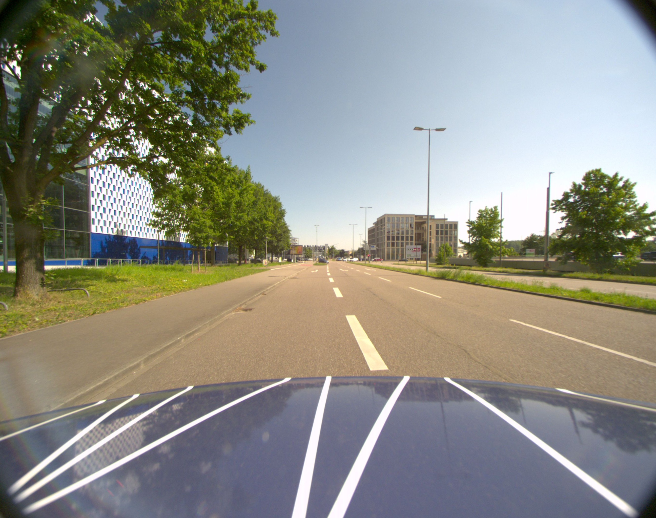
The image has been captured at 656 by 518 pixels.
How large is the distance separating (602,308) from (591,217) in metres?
22.8

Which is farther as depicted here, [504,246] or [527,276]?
[504,246]

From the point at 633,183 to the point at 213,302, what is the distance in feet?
119

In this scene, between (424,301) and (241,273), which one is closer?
(424,301)

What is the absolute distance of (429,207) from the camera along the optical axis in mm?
18973

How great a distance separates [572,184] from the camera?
24066mm

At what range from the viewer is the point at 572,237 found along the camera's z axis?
23.2 meters

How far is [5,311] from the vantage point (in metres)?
5.86

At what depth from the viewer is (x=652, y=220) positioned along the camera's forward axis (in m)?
20.6

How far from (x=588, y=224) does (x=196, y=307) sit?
109ft

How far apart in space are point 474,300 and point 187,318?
376 inches

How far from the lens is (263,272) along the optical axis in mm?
23997

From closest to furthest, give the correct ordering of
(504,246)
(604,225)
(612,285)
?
(612,285), (604,225), (504,246)

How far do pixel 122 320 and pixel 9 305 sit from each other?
368 cm

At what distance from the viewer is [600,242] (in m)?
22.2

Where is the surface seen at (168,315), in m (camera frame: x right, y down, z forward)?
(-4.55, 1.53, 6.52)

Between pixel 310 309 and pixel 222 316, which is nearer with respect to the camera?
pixel 222 316

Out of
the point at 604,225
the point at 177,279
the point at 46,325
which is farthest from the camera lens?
the point at 604,225

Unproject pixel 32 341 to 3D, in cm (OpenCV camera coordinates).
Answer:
(-566, 152, 439)

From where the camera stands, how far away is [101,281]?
10.2m

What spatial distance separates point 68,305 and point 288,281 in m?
11.0

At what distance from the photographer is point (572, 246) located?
2337 cm

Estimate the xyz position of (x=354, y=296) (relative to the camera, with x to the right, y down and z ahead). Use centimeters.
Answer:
(109, 152, 994)
